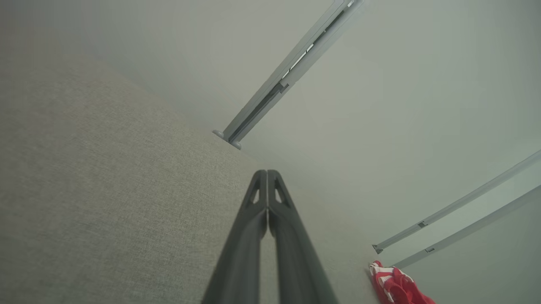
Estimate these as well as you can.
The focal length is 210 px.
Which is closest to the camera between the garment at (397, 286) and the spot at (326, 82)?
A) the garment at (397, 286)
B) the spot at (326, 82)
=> A)
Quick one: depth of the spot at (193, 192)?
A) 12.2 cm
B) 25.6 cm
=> B)
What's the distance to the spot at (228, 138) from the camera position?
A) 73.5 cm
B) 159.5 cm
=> A)
